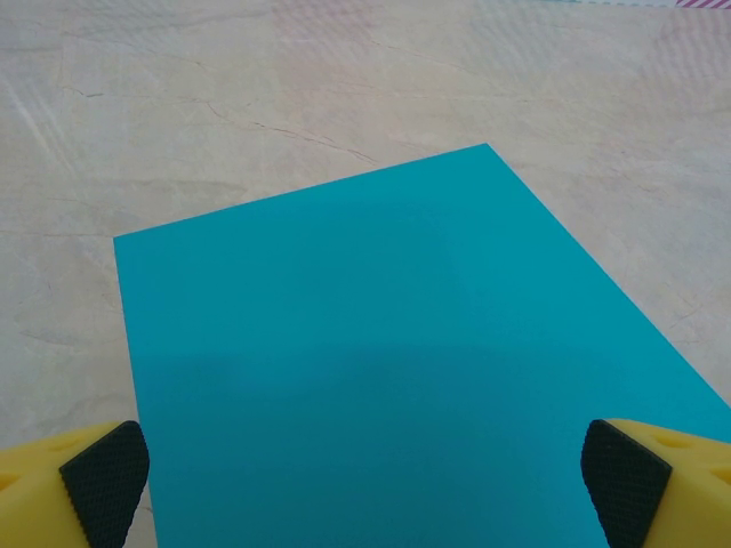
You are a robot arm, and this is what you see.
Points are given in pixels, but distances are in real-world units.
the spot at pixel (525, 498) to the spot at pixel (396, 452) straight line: 42 mm
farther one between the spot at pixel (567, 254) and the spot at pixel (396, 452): the spot at pixel (567, 254)
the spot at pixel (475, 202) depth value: 214 mm
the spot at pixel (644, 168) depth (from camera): 236 mm
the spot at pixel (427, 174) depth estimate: 225 mm
